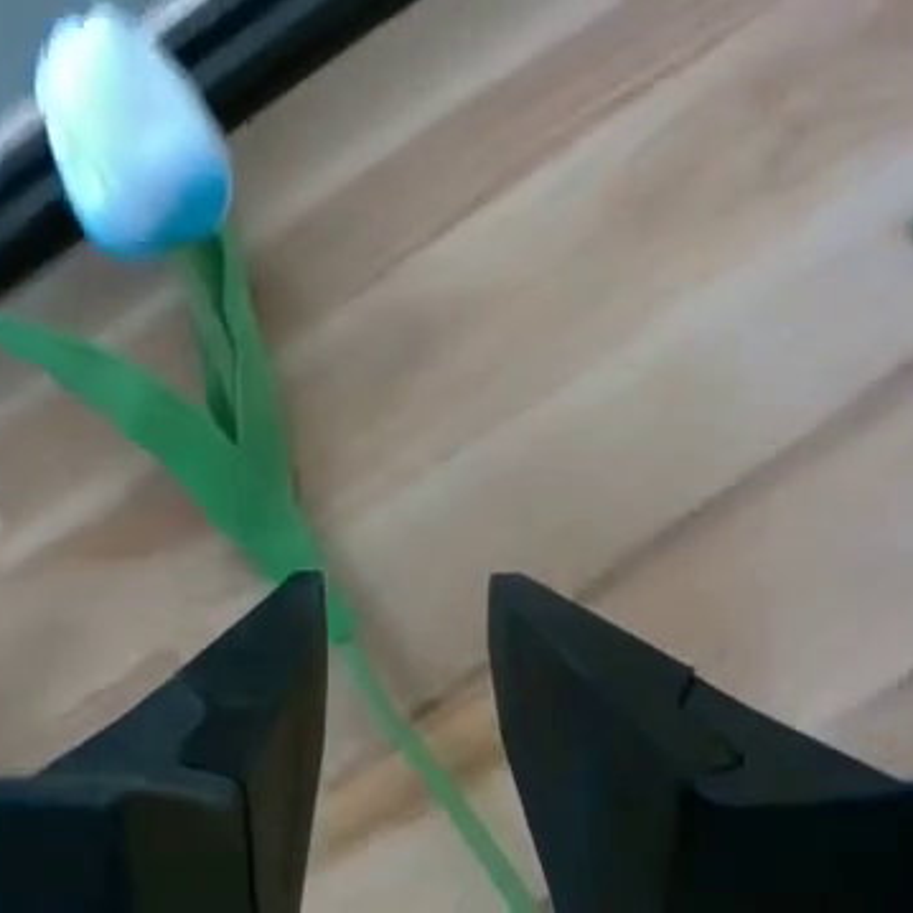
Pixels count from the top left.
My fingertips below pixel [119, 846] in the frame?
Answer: Nope
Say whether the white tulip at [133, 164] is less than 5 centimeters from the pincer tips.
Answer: Nope
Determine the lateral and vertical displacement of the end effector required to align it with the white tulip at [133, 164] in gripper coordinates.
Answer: 4.9 centimeters to the left, 5.5 centimeters up
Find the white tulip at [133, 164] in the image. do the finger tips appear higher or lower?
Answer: Lower
